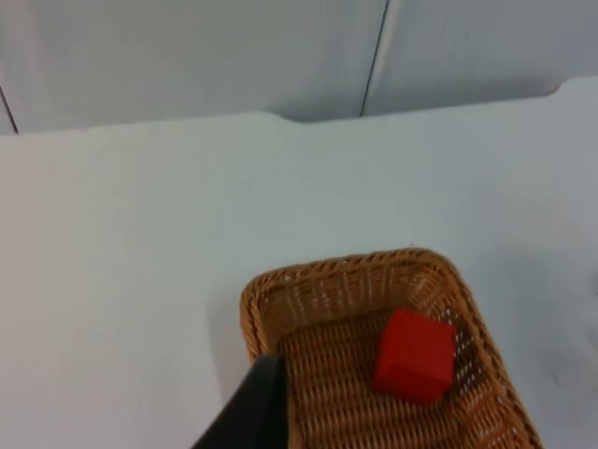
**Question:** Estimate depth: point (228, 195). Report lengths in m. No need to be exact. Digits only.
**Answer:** 0.60

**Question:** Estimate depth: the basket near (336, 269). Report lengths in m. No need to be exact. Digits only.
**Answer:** 0.47

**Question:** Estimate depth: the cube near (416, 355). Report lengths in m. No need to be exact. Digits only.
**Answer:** 0.43

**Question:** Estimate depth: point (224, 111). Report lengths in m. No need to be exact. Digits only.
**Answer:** 0.67

